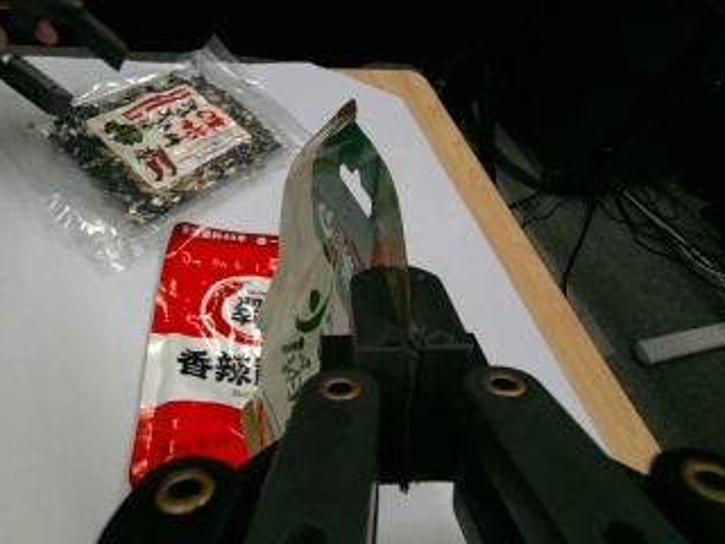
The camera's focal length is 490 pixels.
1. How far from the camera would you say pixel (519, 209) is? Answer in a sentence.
Its depth is about 1.654 m.
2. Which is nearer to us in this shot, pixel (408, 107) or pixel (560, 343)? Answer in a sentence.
Pixel (560, 343) is nearer.
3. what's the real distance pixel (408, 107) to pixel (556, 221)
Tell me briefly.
1.178 m
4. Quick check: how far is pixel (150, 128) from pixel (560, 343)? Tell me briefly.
Estimated: 0.452 m.
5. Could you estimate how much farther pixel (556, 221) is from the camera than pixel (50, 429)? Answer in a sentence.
I'd say 1.359 m.
